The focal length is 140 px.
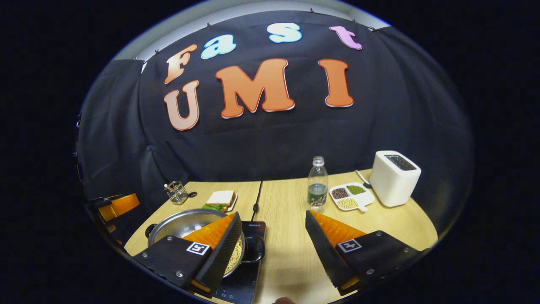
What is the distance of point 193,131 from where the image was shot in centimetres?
63.0

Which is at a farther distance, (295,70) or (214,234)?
(295,70)

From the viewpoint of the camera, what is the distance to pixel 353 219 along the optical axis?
320 mm

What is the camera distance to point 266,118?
23.96 inches

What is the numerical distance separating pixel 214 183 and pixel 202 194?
0.12m

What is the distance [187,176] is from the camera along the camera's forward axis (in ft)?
2.52

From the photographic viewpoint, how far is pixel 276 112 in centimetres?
59.5

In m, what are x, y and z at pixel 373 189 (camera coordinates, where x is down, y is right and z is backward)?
(0.160, 0.424, -0.421)

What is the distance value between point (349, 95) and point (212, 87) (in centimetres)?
67.1

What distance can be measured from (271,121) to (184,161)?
59.7 centimetres

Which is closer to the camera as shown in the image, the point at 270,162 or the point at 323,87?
the point at 323,87

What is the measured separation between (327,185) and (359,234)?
0.29 meters

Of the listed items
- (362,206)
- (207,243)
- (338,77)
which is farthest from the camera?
(338,77)

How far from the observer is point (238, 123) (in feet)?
1.99

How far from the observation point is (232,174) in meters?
0.72

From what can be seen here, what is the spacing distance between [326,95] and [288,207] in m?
0.58

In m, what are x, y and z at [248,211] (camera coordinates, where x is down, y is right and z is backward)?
(0.231, -0.081, -0.452)

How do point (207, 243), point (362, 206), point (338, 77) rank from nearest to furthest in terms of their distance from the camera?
point (207, 243), point (362, 206), point (338, 77)

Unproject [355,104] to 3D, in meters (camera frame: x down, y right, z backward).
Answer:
(-0.290, 0.431, -0.536)

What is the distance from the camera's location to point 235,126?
61.5cm

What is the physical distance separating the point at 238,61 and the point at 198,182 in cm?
78.2

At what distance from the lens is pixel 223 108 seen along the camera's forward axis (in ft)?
1.89
